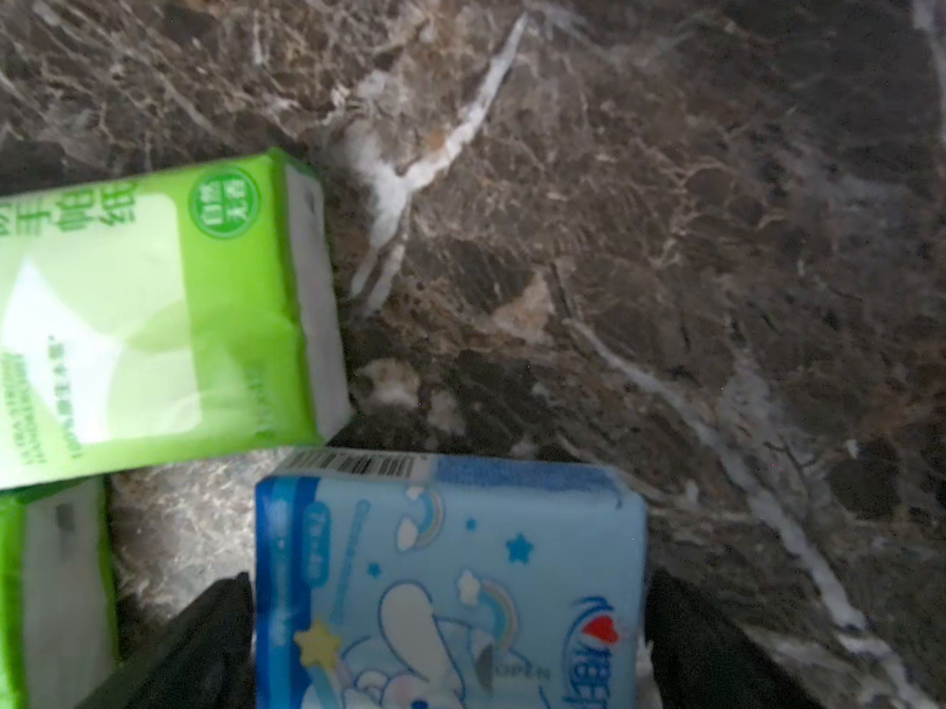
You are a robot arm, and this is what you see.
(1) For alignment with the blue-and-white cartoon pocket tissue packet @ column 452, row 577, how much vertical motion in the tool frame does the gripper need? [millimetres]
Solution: Up by 17 millimetres
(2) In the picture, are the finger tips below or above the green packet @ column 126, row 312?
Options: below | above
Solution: below
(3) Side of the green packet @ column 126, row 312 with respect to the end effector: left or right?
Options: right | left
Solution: left
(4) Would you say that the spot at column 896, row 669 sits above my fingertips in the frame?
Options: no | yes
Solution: no
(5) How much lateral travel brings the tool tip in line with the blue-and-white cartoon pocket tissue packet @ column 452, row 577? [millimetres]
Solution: Right by 1 millimetre
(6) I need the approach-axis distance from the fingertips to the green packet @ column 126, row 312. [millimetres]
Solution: 11 millimetres
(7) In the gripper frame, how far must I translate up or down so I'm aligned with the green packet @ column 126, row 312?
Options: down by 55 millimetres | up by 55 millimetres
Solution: up by 55 millimetres
